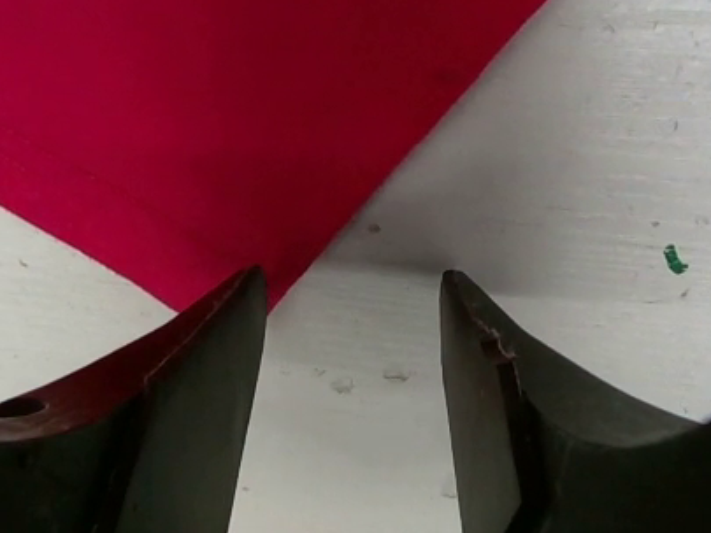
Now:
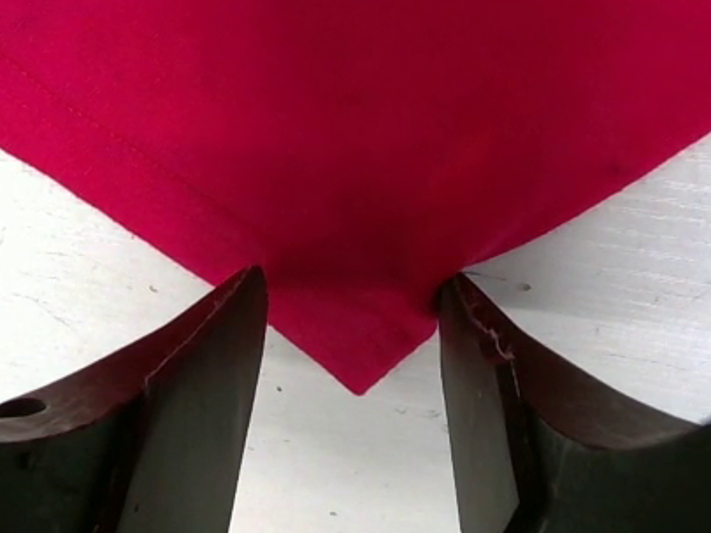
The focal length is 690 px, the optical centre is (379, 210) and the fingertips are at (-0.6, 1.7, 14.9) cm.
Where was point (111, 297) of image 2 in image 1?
out of view
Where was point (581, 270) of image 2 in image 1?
[433, 209]
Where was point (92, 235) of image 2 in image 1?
out of view
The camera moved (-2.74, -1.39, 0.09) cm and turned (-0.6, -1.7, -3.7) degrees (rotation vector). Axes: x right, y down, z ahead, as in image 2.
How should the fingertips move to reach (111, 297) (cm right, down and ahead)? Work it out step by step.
Same point in image 1: out of view, so can't triangulate
Depth ≈ 17.6 cm
Right of the camera = (x - centre x) × depth / focal length = (111 - 379) × 17.6 / 690 = -6.8 cm
Down from the camera = (y - centre y) × depth / focal length = (297 - 210) × 17.6 / 690 = 2.2 cm
Offset = (right, down, depth) - fingertips = (-6.8, 2.2, 17.6) - (-0.6, 1.7, 14.9) = (-6.2, 0.5, 2.7) cm
Is that point where the fingertips would close? no
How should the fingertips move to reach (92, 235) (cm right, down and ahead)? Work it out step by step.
Same point in image 1: out of view, so can't triangulate
Depth ≈ 16.3 cm
Right of the camera = (x - centre x) × depth / focal length = (92 - 379) × 16.3 / 690 = -6.8 cm
Down from the camera = (y - centre y) × depth / focal length = (235 - 210) × 16.3 / 690 = 0.6 cm
Offset = (right, down, depth) - fingertips = (-6.8, 0.6, 16.3) - (-0.6, 1.7, 14.9) = (-6.2, -1.1, 1.4) cm
Is that point where the fingertips would close? no
